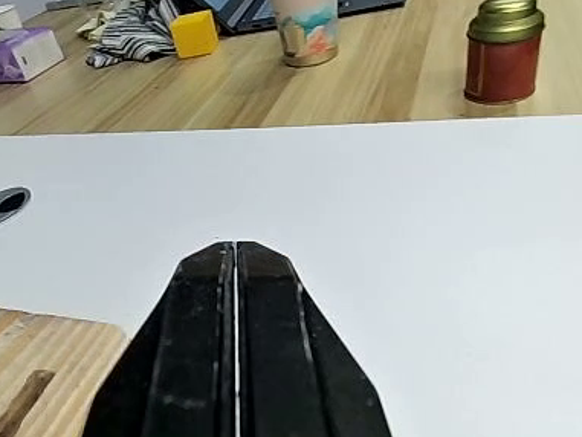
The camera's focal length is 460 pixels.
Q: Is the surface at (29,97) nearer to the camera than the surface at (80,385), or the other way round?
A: the surface at (80,385)
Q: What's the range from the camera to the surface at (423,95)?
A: about 42.6 centimeters
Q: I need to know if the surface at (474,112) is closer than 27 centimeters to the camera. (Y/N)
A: N
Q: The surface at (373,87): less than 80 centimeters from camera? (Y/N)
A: Y
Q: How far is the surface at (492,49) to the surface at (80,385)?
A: about 36.4 centimeters
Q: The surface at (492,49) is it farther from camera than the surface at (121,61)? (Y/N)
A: N
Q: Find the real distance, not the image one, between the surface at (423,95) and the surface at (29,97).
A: about 53.5 centimeters
